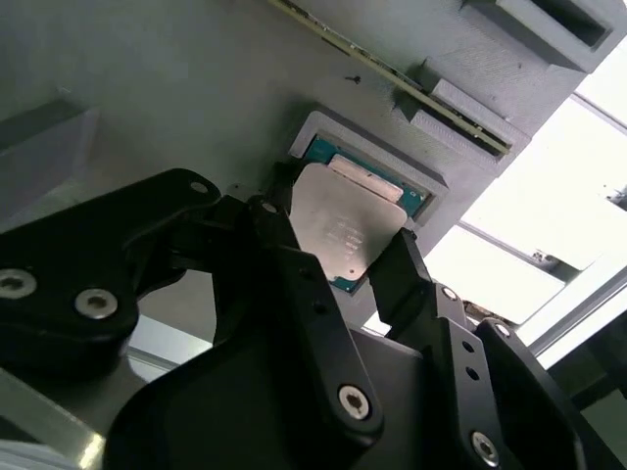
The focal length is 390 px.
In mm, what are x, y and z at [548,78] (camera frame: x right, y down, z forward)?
(79, -51, 128)

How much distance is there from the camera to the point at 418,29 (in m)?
0.123

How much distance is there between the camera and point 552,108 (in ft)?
0.436

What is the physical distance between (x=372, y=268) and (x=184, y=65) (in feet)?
0.332

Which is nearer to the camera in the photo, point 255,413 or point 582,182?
point 255,413

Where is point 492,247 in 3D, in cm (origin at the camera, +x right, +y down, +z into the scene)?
(8.0, 0.7, 17.2)

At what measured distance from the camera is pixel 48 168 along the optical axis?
0.131 meters

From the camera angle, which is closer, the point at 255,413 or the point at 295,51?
the point at 255,413

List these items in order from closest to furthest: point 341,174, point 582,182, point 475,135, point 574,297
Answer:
point 475,135 → point 341,174 → point 582,182 → point 574,297

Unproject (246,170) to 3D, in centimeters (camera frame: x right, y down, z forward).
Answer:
(-2.6, -2.4, 15.1)

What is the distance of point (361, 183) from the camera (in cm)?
13.7

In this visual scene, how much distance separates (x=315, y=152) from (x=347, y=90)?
24 millimetres

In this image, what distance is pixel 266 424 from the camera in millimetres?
64

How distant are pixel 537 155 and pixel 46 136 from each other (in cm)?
17.4

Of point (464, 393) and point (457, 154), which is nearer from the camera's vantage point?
point (464, 393)

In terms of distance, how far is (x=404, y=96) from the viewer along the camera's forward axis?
5.19 inches

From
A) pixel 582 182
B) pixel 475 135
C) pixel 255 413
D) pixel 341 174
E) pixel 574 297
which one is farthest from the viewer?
pixel 574 297

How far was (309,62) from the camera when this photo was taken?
0.424 feet

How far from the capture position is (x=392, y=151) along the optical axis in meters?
0.137

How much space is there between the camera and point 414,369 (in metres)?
0.089

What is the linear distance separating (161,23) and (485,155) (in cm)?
11.1

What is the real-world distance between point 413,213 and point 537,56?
64 millimetres
